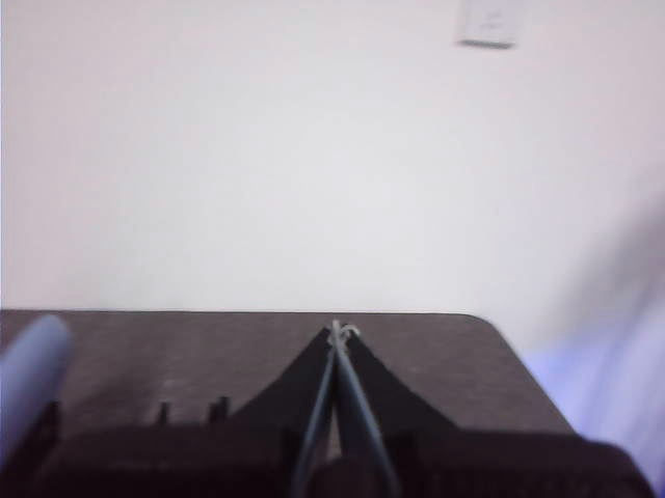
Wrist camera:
Report the depth value at point (645,342). Roughly is fine. -> Maybe 0.93 m.
Please verify whether the lens is less than 0.03 m from point (522,463). Reply YES or NO. -> NO.
depth from camera for point (112,168)
Roughly is fine. -> Point (112,168) sits about 0.71 m away.
Could you estimate how far point (35,223) is from the camera? Roughly is fine. -> About 0.73 m from the camera.
depth from camera for point (263,283)
Roughly is fine. -> Maybe 0.80 m.
how far away is point (54,133) from point (645,342)
Roughly is fine. -> approx 1.10 m
What distance separates point (473,164) from the camera? Roughly is fine. -> Approximately 0.75 m.
Next, the distance between point (112,168) and point (522,463). Roughly is fine. -> It's about 0.76 m.
